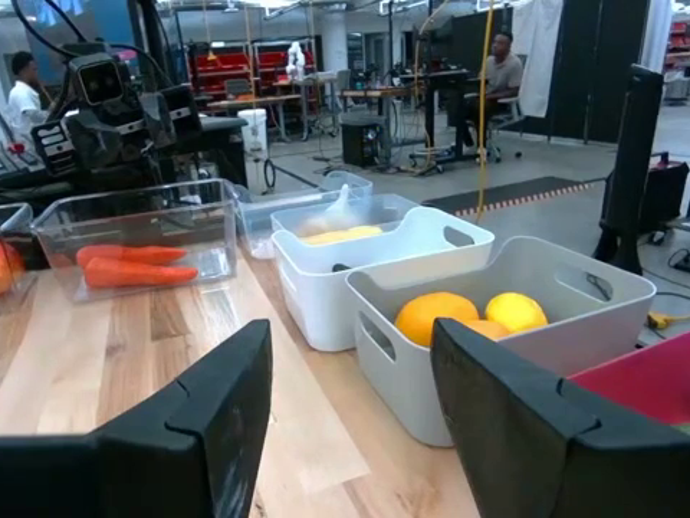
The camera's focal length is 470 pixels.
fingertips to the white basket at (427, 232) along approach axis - 16.5 in
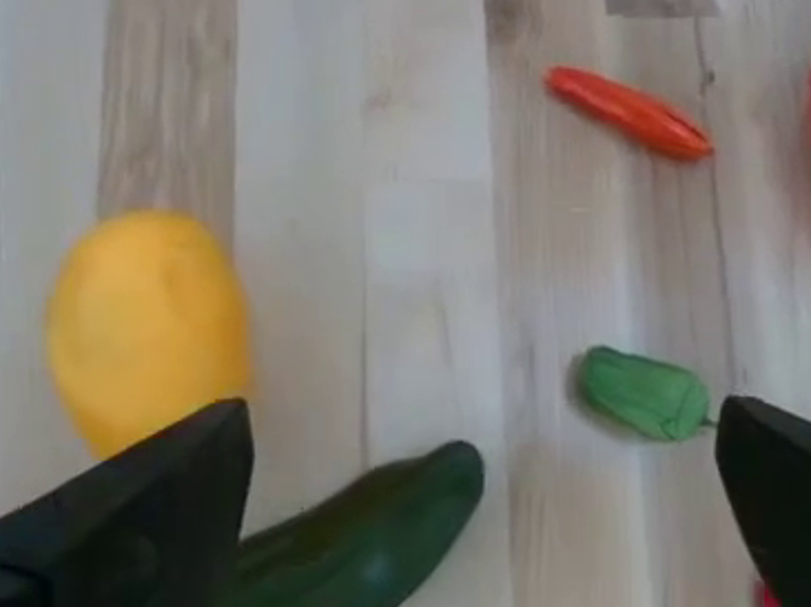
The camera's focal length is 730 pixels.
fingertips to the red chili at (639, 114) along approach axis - 6.0 in
